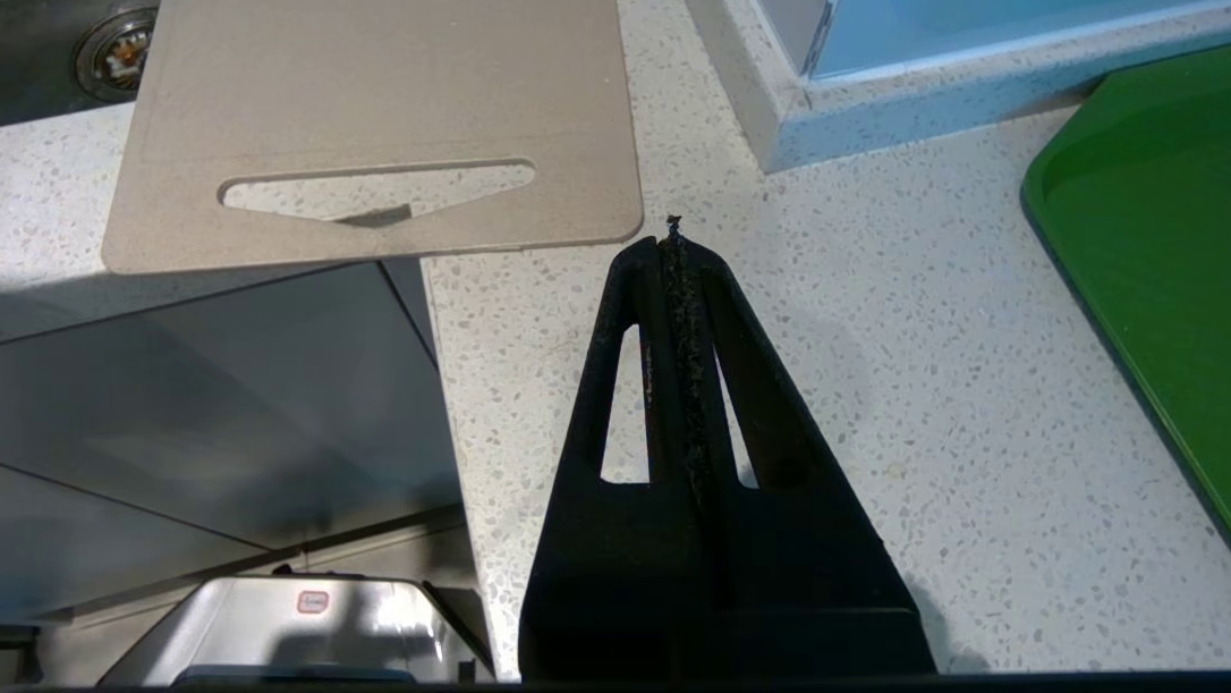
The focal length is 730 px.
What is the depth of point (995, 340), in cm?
32.3
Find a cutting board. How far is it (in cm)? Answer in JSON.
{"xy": [385, 42], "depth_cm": 39.2}
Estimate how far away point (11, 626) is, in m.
1.015
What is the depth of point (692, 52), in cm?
39.2
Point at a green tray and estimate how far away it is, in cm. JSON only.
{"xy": [1171, 184], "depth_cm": 36.4}
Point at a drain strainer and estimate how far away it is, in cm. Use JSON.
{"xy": [113, 44], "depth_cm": 69.0}
